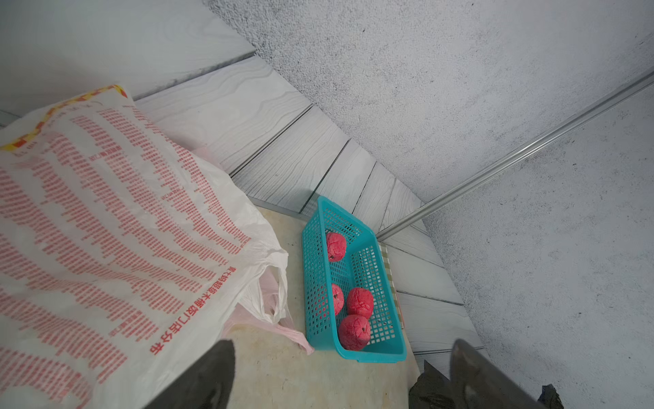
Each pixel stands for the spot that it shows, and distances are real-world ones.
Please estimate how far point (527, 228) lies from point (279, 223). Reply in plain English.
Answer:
Just about 73.4 centimetres.
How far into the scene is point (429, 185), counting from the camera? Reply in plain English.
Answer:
Point (429, 185) sits about 77.3 centimetres away.
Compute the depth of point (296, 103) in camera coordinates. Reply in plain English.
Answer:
40.6 centimetres or so.
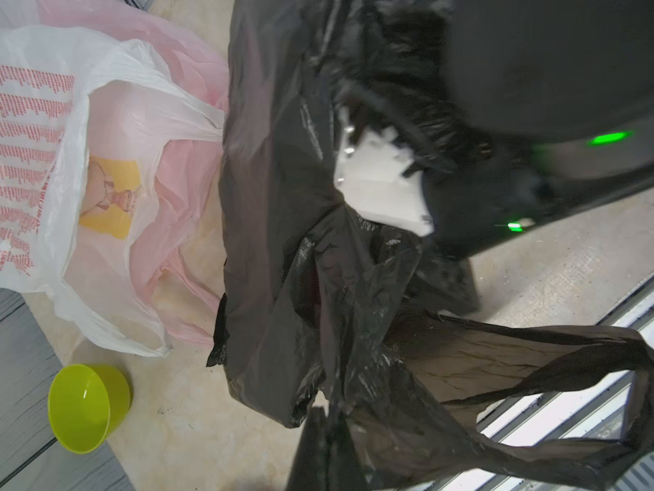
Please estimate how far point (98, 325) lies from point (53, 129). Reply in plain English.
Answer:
Just about 18.3 centimetres.
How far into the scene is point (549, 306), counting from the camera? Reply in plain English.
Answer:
Point (549, 306) sits about 29.1 centimetres away.
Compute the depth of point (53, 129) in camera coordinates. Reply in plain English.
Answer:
25.6 centimetres or so.
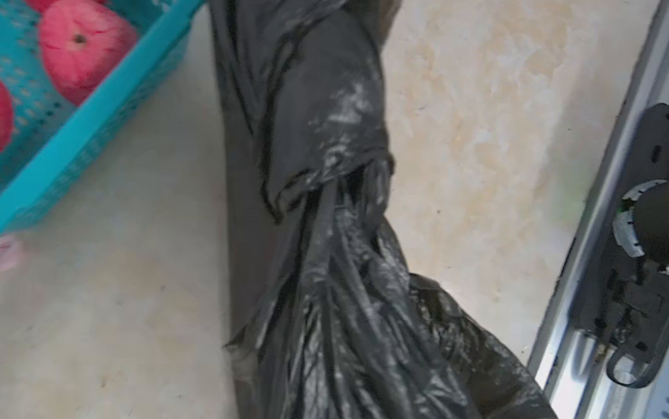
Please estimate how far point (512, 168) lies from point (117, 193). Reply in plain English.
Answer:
Just about 32.3 centimetres.
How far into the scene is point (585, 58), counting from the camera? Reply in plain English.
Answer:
Point (585, 58) sits about 43.0 centimetres away.
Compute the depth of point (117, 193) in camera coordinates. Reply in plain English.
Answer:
30.3 centimetres or so.
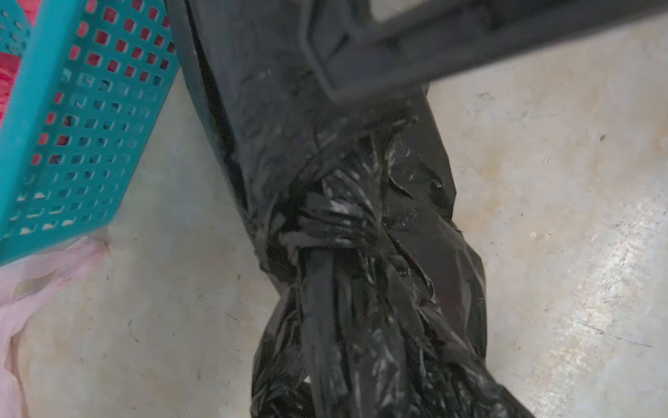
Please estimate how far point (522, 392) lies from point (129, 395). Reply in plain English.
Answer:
Just about 27.8 centimetres.
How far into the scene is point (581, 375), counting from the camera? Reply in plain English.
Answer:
Point (581, 375) sits about 18.9 centimetres away.
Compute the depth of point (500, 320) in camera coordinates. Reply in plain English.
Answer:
20.1 centimetres or so.
